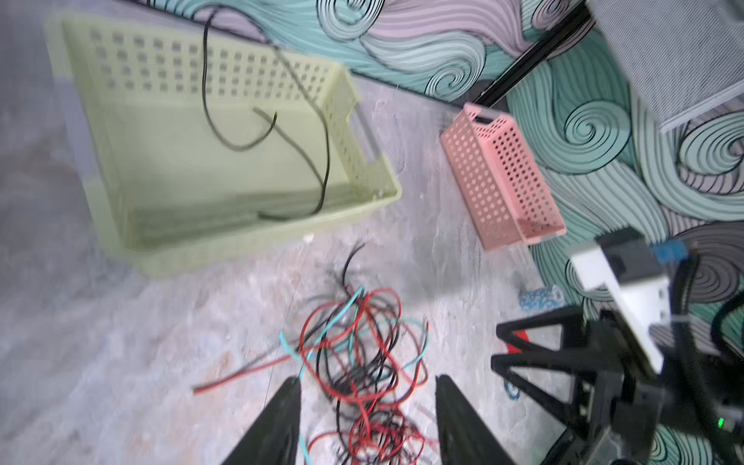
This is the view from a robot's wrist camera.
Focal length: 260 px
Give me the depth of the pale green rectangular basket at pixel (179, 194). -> 28.2 cm
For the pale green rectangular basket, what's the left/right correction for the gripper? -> left 20.2 cm
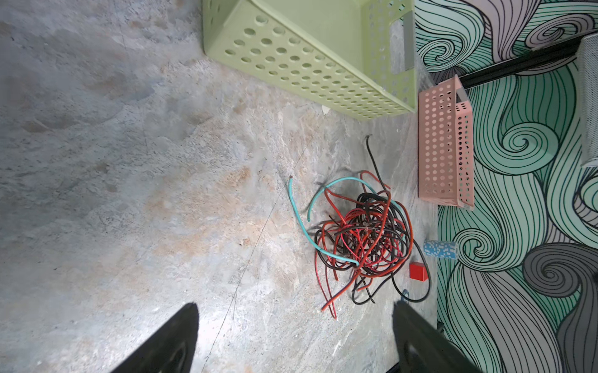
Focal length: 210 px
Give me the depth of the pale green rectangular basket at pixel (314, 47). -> 16.3 cm
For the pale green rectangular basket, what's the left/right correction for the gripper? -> right 1.5 cm
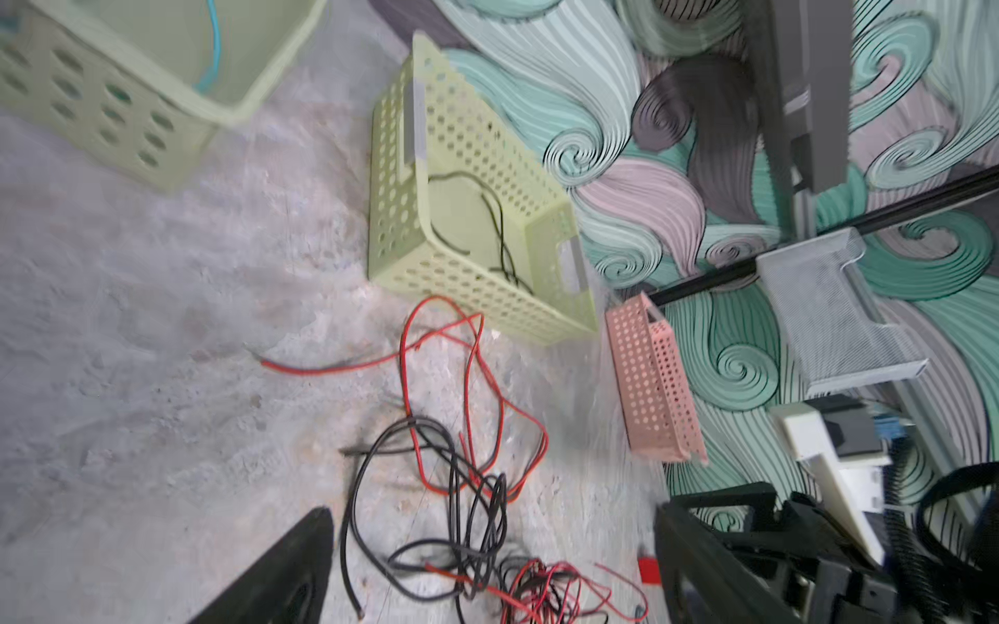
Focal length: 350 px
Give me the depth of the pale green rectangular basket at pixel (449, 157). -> 41.9 cm
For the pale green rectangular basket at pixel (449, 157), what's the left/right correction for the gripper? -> left 5.2 cm
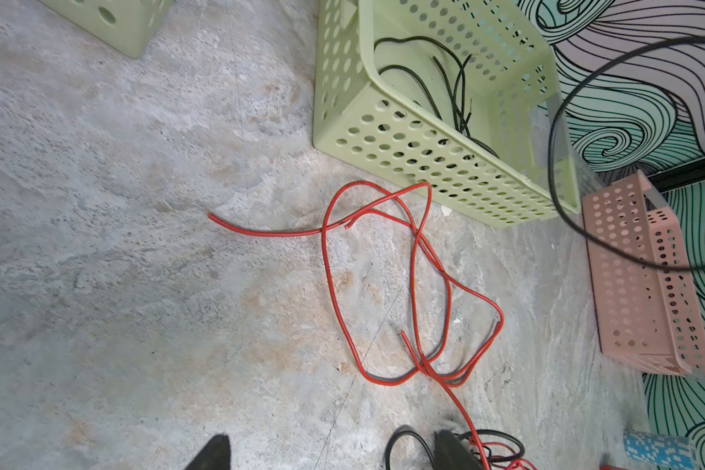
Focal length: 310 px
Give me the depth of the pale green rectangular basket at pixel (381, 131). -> 22.0 cm
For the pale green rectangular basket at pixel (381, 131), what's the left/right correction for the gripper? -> right 3.6 cm
